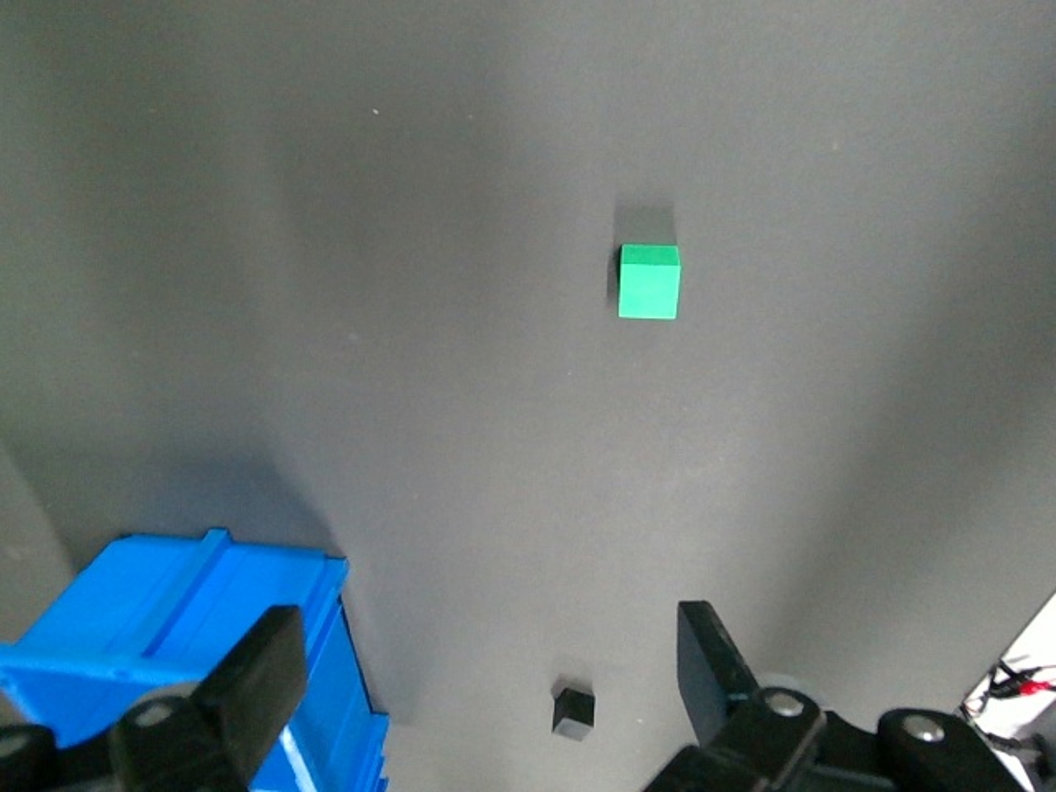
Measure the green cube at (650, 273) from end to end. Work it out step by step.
Real size ≈ 4.6 cm
Edge pixels: (650, 245), (650, 317)
Size in pixels = 317 - 245 = 72 px
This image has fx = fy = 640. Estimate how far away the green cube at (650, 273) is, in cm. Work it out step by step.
Depth = focal length * real size / size in pixels = 640 * 4.6 / 72 = 40.9 cm
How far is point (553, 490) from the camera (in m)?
0.534
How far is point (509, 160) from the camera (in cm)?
38.9
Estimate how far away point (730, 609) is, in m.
0.590
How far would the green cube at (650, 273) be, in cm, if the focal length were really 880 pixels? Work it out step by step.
Depth = focal length * real size / size in pixels = 880 * 4.6 / 72 = 56.2 cm
